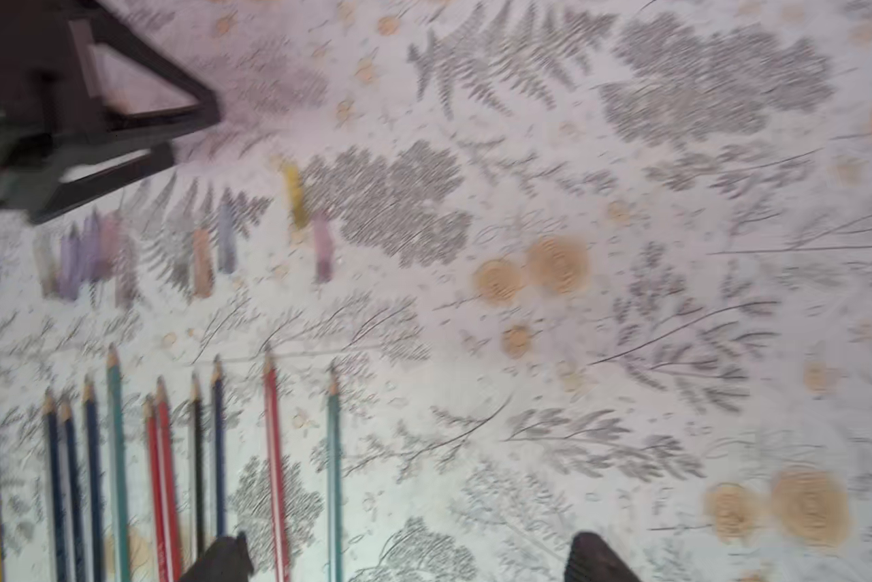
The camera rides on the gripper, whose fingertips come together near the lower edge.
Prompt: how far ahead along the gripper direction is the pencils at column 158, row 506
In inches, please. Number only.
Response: 5.5

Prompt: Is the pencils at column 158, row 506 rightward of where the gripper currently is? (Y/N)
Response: N

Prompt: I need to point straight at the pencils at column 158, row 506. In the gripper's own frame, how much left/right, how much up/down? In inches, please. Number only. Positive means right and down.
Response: [-6.1, 5.6]

